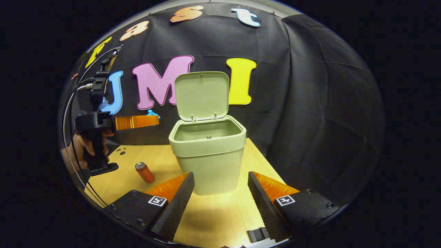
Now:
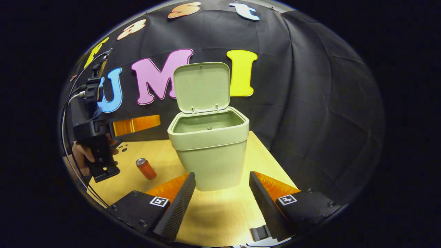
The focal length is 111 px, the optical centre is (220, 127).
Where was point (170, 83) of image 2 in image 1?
[170, 89]
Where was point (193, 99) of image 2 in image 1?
[193, 107]
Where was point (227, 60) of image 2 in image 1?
[227, 68]
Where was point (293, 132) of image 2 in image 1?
[289, 139]
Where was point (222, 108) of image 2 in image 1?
[220, 117]
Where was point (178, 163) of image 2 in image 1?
[178, 169]
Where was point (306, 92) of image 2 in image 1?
[303, 100]
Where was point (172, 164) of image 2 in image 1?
[172, 168]
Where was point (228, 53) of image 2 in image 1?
[228, 61]
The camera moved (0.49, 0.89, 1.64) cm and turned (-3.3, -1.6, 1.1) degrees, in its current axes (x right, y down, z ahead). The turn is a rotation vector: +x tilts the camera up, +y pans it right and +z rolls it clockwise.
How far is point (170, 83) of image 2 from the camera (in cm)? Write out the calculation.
Match in image 1: (170, 89)
Lens distortion: too large to triangulate
Estimated depth ≈ 48.9 cm
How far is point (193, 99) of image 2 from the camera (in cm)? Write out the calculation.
Match in image 1: (193, 107)
Lens distortion: too large to triangulate
Estimated depth ≈ 38.3 cm
